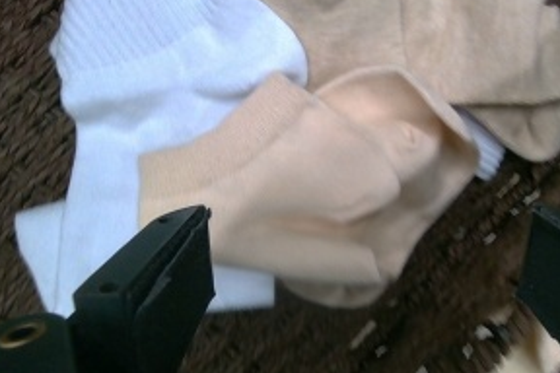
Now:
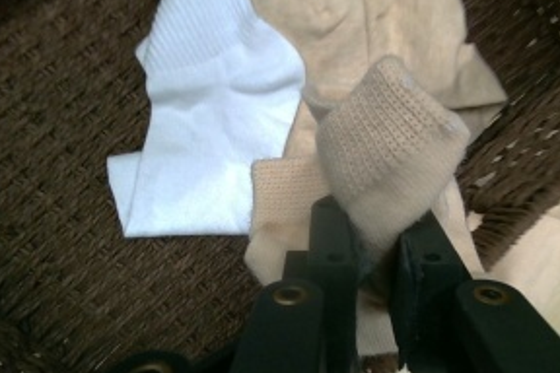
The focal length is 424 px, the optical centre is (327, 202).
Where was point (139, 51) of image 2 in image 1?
[52, 45]
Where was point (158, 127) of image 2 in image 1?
[87, 160]
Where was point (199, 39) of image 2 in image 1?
[140, 21]
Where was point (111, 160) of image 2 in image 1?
[22, 217]
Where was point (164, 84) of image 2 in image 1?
[90, 92]
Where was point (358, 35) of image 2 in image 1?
[387, 1]
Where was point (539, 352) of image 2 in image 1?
on the gripper
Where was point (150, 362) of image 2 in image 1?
on the gripper
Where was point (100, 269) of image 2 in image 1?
hidden
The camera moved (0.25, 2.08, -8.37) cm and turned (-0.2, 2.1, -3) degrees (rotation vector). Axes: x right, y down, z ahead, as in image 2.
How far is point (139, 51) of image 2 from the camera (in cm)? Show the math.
Same point in image 1: (52, 45)
Lens distortion: small
With the camera's turn undone = (52, 45) rotated by (0.2, -2.1, 3) degrees = (38, 24)
Shift in x = 38 - 139 = -101 px
Pixels from centre = 38 - 327 = -289 px
Depth = (focal length * move right - pixels from centre * move ahead) / shift = (424 * 0.25 - (-289) * (-8.37)) / (-101) = (106 - 2418.93) / (-101) = -2312.93 / (-101) = 22.9 cm
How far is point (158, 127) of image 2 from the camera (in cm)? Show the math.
Same point in image 1: (87, 160)
Lens distortion: small
With the camera's turn undone = (87, 160) rotated by (0.2, -2.1, 3) degrees = (69, 144)
Shift in x = 69 - 158 = -89 px
Pixels from centre = 69 - 327 = -258 px
Depth = (focal length * move right - pixels from centre * move ahead) / shift = (424 * 0.25 - (-258) * (-8.37)) / (-89) = (106 - 2159.46) / (-89) = -2053.46 / (-89) = 23.1 cm
